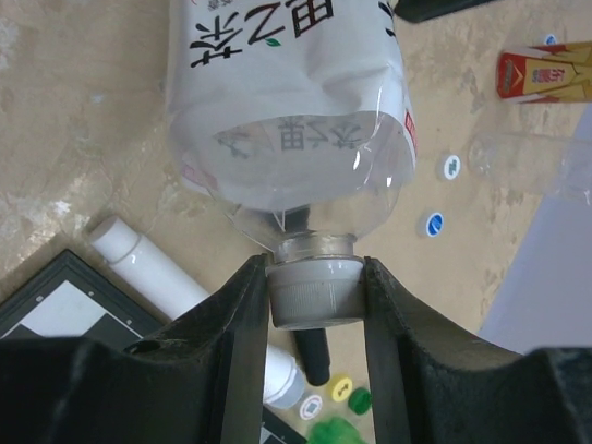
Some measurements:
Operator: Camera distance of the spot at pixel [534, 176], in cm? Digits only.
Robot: 44.8
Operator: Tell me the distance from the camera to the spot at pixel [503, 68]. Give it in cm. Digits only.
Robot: 49.5
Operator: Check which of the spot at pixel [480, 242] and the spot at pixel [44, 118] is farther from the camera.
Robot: spot at pixel [480, 242]
